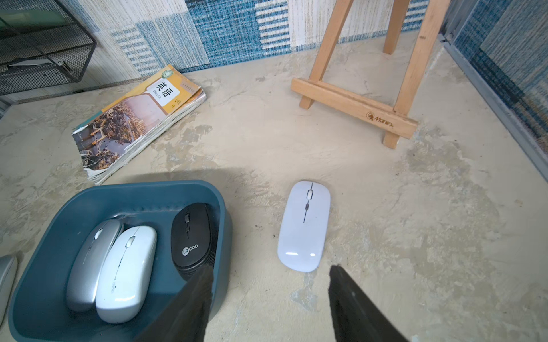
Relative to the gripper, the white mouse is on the right.
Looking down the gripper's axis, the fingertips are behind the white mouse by 127 millimetres.
